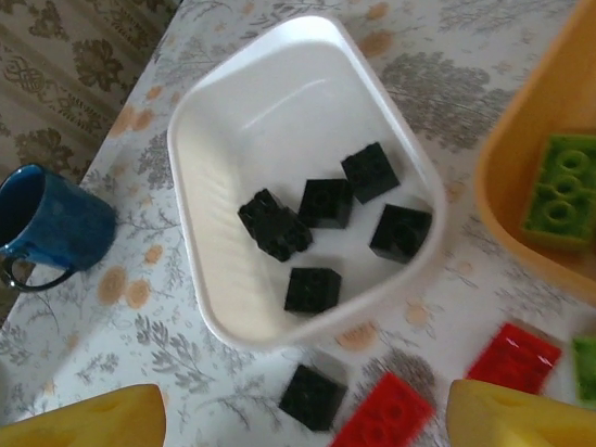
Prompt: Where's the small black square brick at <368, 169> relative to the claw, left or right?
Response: right

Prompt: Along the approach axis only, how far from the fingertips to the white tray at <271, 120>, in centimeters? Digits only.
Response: 33.0

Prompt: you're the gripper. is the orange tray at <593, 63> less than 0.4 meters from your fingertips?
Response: Yes

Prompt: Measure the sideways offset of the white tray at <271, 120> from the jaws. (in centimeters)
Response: left: 2.5

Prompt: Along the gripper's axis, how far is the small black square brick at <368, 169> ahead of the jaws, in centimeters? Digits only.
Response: 22.2

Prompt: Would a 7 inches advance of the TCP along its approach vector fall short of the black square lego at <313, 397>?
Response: No

